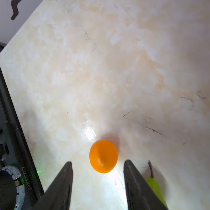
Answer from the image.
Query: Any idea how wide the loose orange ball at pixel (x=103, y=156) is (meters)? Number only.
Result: 0.033
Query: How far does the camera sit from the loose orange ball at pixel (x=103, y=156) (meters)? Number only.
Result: 0.127
